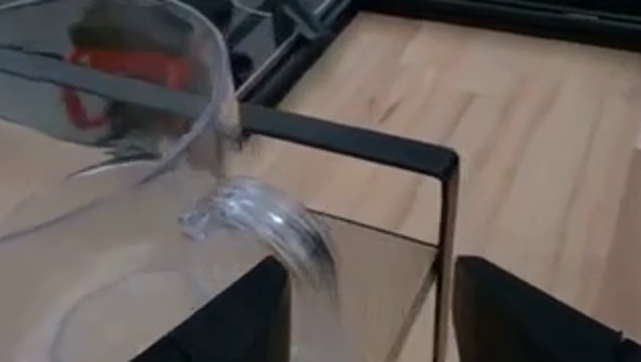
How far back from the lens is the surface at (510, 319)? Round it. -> 0.08 metres from the camera.
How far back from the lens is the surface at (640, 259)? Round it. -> 0.35 metres from the camera.
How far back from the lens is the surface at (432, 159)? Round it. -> 0.16 metres from the camera.
